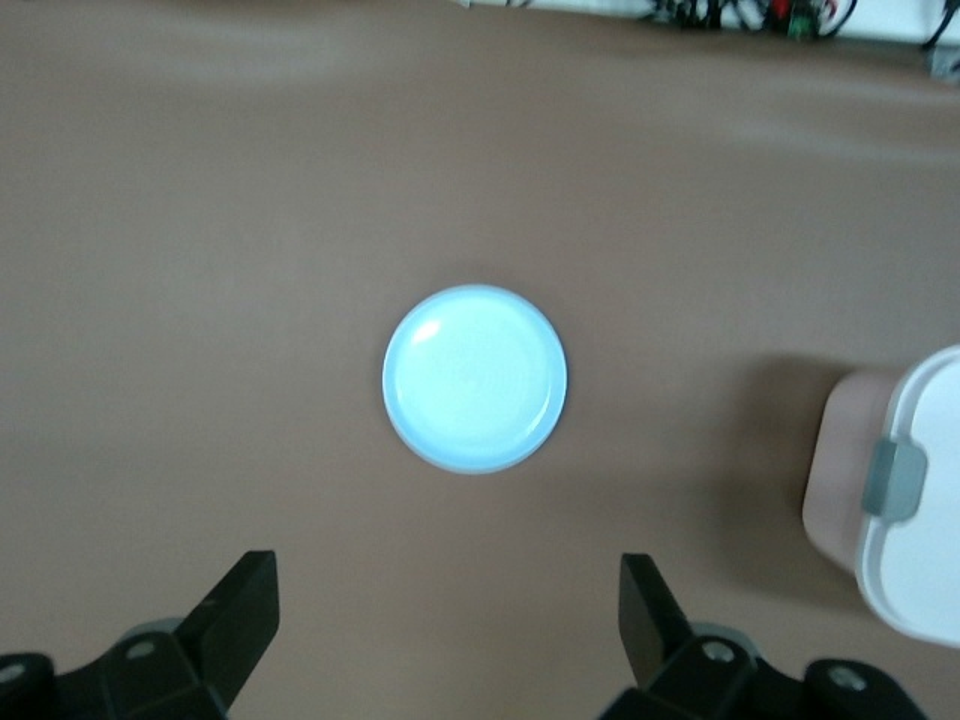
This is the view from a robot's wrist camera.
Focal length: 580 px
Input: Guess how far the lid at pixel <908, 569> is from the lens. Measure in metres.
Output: About 0.457 metres
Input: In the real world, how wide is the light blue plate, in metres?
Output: About 0.186 metres
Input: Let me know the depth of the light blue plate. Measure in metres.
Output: About 0.601 metres
